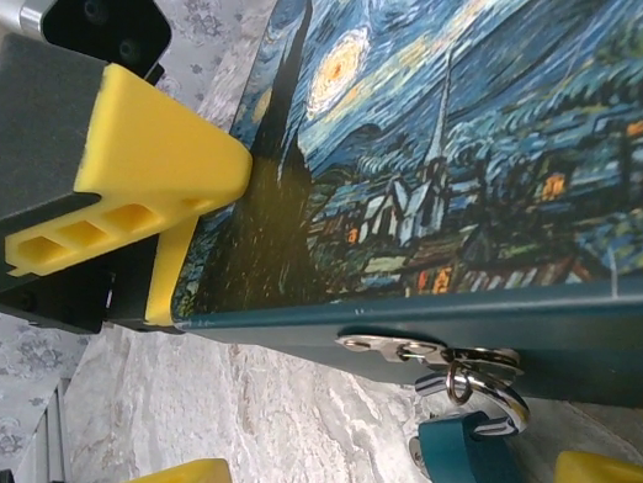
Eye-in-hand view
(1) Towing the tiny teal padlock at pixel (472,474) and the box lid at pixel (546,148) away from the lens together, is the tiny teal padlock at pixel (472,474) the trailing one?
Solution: no
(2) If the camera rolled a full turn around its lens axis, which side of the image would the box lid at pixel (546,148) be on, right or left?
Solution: right
